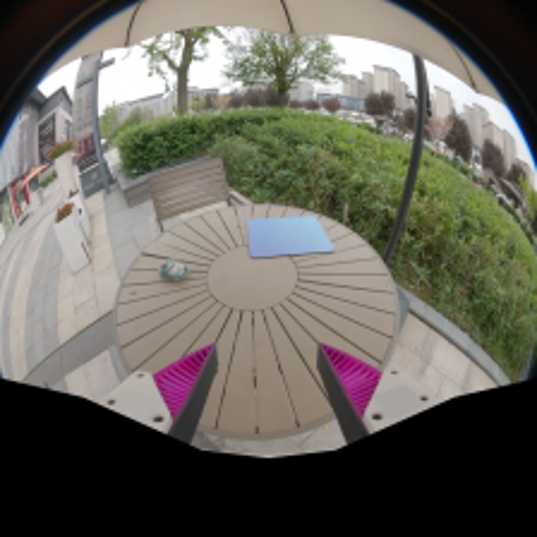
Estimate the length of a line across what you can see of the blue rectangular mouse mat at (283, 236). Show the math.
True size ~ 25.9 cm
Edge pixels: (248, 239), (324, 233)
Size in pixels = sqrt((324 - 248)**2 + (239 - 233)**2) = 76 px
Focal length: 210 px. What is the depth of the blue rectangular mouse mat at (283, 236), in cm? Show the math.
Distance from the camera = focal length * true size / size in pixels = 210 * 25.9 / 76 = 71.6 cm
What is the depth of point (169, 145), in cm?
268.5
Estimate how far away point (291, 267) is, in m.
0.581
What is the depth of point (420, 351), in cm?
110.3
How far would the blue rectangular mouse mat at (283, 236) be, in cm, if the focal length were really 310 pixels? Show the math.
Distance from the camera = focal length * true size / size in pixels = 310 * 25.9 / 76 = 105.6 cm
